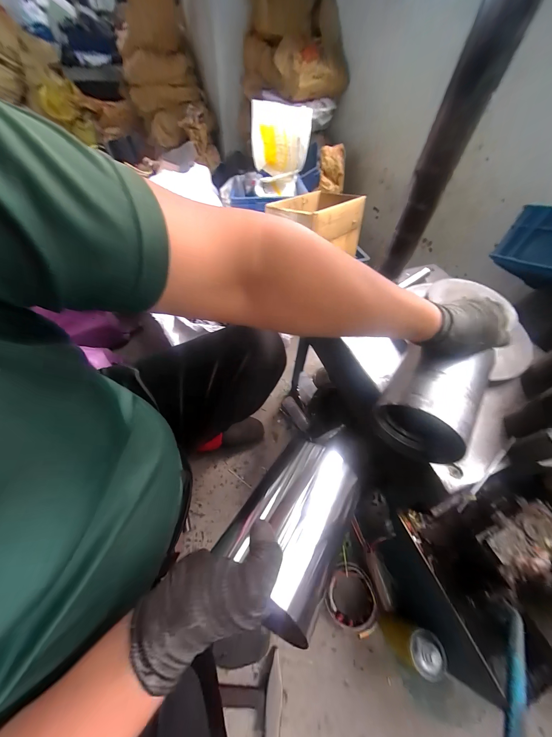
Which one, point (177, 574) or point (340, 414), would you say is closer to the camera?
point (177, 574)

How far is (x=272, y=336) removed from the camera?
1.515ft

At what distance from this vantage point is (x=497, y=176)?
2.730ft

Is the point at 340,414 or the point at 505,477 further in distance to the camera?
the point at 340,414

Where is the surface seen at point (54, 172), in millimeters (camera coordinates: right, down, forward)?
(-113, -100, 129)

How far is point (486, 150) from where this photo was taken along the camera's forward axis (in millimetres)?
825

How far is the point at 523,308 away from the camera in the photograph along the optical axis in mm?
630

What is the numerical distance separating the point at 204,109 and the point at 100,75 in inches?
38.35

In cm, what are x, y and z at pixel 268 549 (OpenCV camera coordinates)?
(-0.6, 15.2, 21.0)

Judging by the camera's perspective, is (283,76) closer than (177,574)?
No

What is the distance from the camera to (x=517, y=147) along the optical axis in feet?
2.520

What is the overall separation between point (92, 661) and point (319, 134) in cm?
182.0

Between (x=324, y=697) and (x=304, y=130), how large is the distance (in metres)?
1.526

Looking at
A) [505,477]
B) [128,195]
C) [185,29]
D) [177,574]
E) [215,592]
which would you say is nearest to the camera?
[128,195]

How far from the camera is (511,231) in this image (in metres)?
0.583

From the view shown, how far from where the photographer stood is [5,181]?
0.116 m

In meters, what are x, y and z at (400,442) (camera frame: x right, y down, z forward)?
(0.188, 0.113, 0.382)

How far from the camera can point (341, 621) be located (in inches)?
22.24

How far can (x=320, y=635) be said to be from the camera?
0.585 meters

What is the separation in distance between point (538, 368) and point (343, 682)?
29.67 inches

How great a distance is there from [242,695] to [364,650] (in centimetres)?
27.9

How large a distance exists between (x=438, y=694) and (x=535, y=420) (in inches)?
24.65

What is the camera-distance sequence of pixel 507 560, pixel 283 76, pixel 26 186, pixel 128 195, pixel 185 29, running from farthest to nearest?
pixel 185 29 > pixel 283 76 > pixel 507 560 > pixel 128 195 > pixel 26 186
